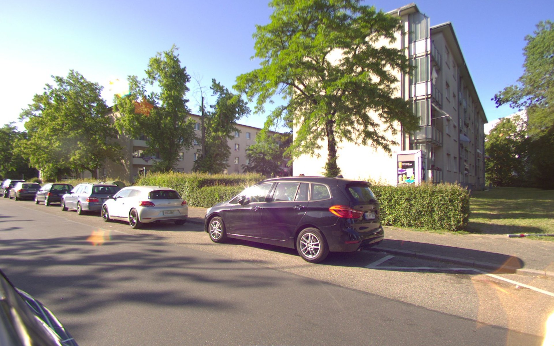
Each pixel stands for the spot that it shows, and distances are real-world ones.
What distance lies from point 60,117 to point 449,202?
43651mm

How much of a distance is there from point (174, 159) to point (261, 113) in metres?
23.8

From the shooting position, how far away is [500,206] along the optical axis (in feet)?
43.6

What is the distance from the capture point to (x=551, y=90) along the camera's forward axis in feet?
85.7

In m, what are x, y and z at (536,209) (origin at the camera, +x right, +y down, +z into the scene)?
(10.62, 1.45, 11.98)

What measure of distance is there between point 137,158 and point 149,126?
9.87 m

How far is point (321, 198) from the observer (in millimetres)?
5417

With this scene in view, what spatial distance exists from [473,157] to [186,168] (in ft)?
139

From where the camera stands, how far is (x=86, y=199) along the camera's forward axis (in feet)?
41.2

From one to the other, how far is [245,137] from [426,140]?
4712 centimetres

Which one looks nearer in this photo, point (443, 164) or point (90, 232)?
point (90, 232)

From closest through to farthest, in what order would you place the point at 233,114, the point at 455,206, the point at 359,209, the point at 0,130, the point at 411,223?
the point at 359,209 → the point at 455,206 → the point at 411,223 → the point at 233,114 → the point at 0,130

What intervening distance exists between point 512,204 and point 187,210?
575 inches

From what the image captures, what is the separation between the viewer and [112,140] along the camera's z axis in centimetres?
4702

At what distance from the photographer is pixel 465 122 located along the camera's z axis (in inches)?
1178

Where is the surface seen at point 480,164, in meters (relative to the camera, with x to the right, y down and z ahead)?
(30.40, -1.26, 43.54)

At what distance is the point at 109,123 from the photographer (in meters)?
42.3

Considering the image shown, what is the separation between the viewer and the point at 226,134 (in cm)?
3548

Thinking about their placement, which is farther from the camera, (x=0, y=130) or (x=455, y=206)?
(x=0, y=130)

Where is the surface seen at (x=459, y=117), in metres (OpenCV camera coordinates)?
(16.61, -4.97, 26.47)

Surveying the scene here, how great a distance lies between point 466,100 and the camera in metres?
32.3

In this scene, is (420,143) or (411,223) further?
(420,143)

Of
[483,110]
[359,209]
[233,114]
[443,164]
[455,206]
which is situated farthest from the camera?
[483,110]
